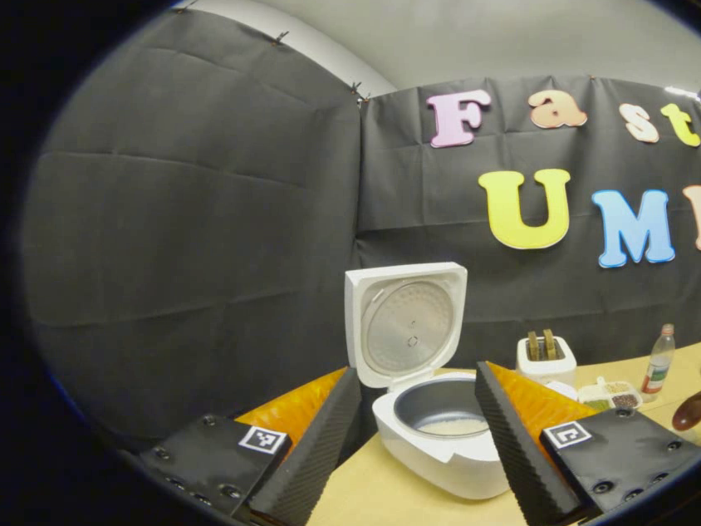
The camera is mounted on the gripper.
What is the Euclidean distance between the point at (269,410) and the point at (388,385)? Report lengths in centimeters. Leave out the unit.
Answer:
44.1
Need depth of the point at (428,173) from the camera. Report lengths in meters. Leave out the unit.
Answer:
1.015
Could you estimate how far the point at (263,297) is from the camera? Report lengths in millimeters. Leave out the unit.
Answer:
823
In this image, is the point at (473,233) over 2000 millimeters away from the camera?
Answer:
no
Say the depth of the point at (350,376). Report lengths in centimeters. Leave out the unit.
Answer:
14.0
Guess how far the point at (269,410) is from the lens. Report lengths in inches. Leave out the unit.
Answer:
3.9
